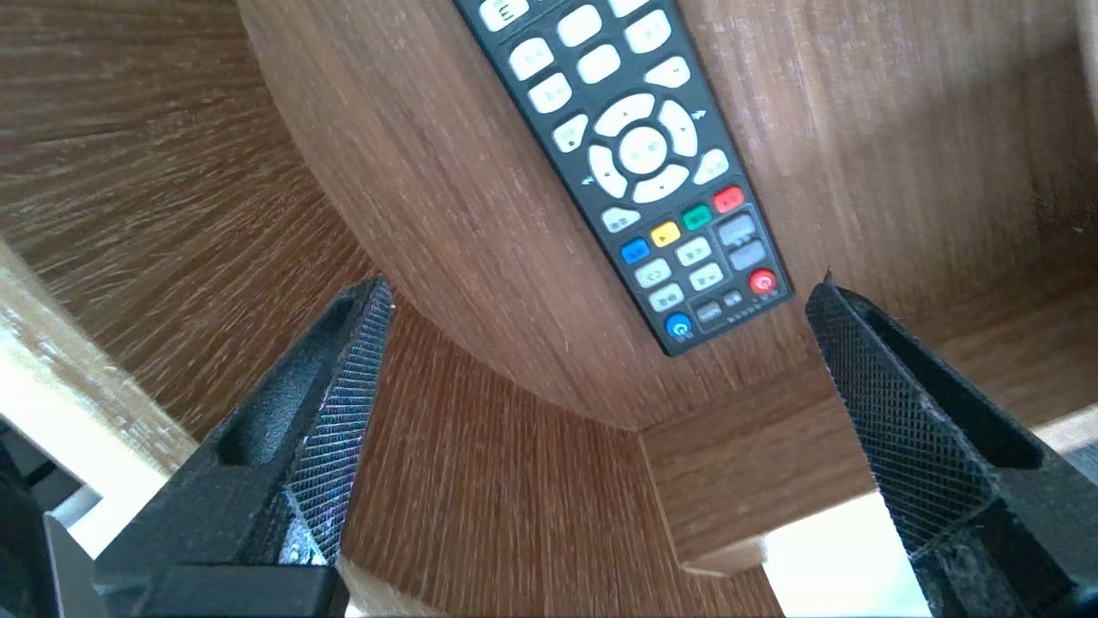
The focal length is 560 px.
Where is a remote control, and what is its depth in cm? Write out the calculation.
Location: (593, 58)
Opposite edges: (565, 183), (711, 95)
Apparent size = √((711 - 565)² + (183 - 95)²) = 170 px
True size ≈ 4.7 cm
Depth = focal length × true size / apparent size = 560 × 4.7 / 170 = 15.5 cm
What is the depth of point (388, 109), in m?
0.166
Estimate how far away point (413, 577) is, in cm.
11.4
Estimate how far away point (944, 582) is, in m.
0.075
